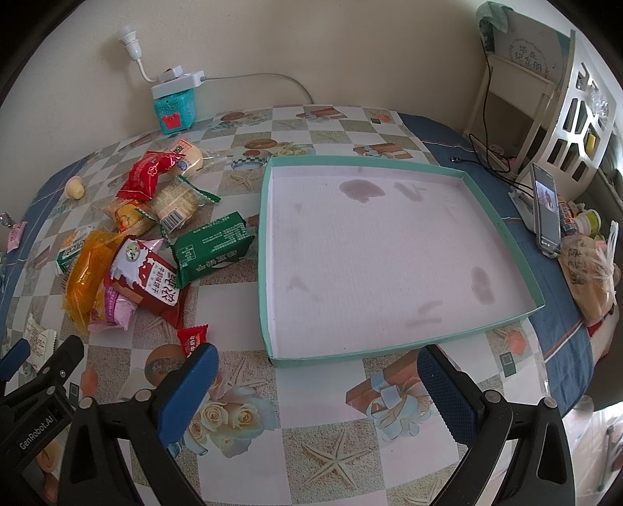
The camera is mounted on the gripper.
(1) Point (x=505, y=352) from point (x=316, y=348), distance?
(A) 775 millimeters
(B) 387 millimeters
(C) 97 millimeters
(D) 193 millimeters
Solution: D
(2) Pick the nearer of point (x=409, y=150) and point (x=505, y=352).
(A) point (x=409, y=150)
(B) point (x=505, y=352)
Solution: B
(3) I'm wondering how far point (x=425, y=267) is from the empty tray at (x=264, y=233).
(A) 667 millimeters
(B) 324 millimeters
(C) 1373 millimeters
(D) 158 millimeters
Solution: D
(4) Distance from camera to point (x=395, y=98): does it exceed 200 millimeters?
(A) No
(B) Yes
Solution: B
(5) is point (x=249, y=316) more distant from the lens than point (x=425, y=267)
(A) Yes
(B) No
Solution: B
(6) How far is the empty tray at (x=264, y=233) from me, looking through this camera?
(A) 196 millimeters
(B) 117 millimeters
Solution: A
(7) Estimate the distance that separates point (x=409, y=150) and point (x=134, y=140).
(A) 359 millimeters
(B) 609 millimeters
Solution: B
